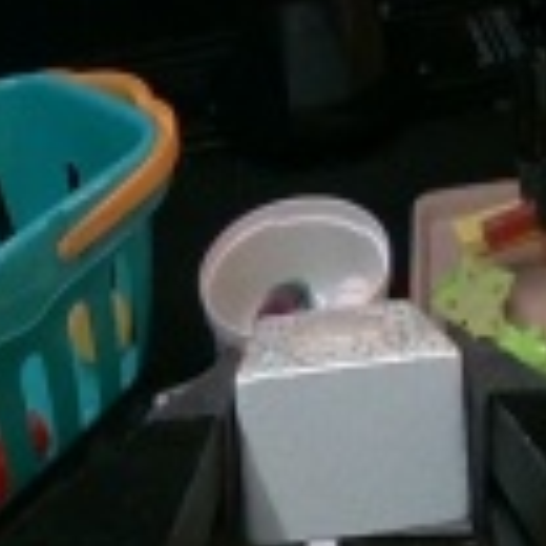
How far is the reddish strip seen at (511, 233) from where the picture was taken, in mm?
580 mm
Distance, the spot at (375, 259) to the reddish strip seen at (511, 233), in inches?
3.9 in
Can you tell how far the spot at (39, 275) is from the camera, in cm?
47.1 cm
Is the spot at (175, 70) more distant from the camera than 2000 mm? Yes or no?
no
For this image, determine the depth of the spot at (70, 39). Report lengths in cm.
85.4 cm
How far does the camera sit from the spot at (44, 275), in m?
0.473 m
